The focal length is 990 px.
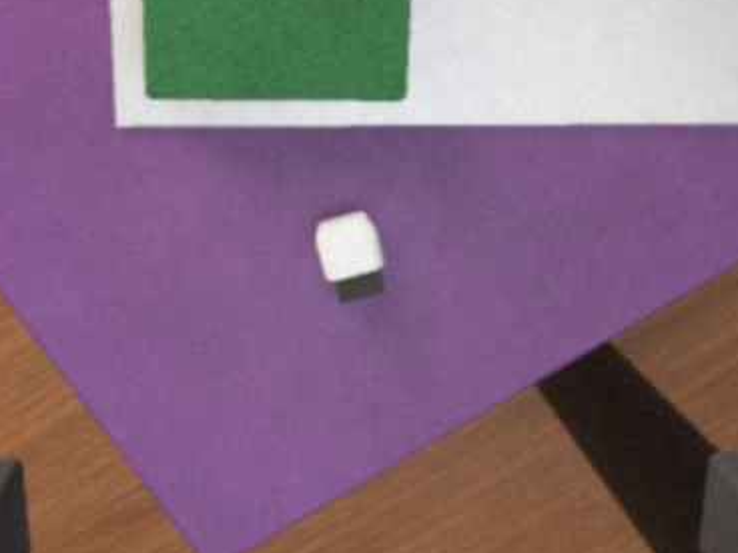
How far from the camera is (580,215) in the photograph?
407 mm

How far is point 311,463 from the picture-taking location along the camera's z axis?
42.5 centimetres

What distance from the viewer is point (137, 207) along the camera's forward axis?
384 mm

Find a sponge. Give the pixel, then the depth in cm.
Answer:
(275, 11), 33.8 cm

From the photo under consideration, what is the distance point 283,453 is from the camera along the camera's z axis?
0.422 metres

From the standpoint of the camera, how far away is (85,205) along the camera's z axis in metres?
0.382

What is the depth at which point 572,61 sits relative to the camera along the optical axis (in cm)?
38.6

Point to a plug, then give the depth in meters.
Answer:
[351, 257], 0.387 meters

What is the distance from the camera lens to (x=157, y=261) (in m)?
0.392
